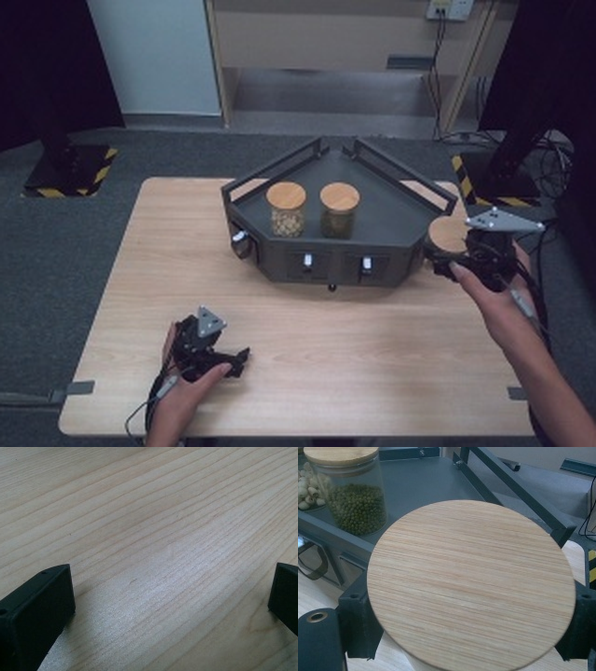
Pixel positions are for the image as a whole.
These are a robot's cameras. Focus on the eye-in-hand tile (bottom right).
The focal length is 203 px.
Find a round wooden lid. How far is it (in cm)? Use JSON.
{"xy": [470, 582], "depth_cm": 6.9}
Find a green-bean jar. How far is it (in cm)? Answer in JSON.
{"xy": [354, 491], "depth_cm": 19.2}
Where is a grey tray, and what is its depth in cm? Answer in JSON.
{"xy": [431, 485], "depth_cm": 31.1}
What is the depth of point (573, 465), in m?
1.29
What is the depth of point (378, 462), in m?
0.20
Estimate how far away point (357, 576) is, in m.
0.23
